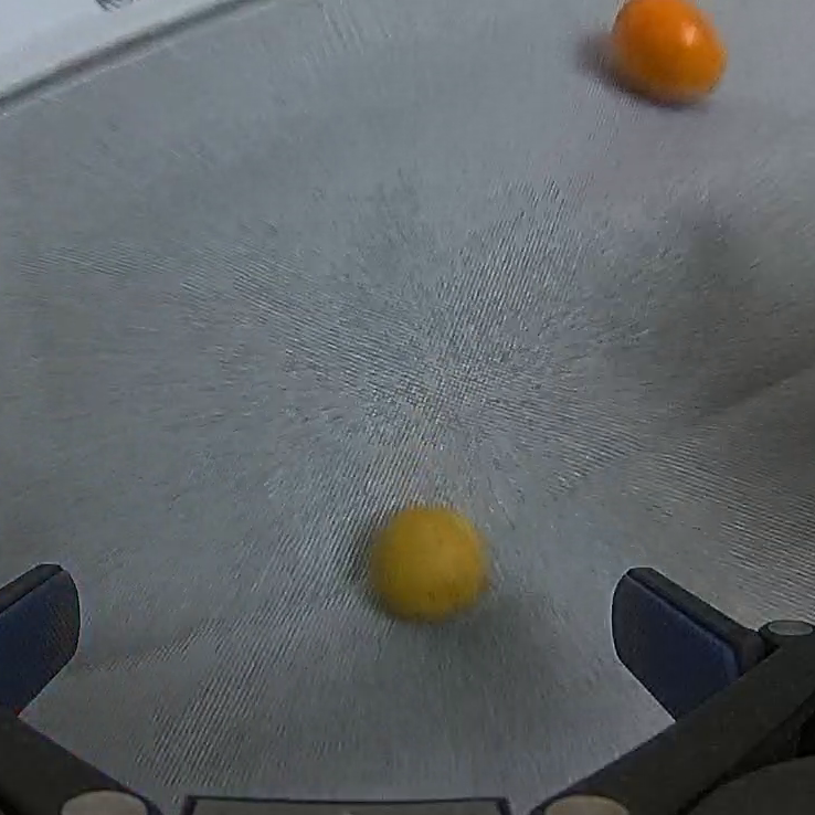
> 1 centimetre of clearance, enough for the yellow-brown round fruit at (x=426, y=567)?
nope
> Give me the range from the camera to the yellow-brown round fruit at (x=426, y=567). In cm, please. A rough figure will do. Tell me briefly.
Roughly 17 centimetres.
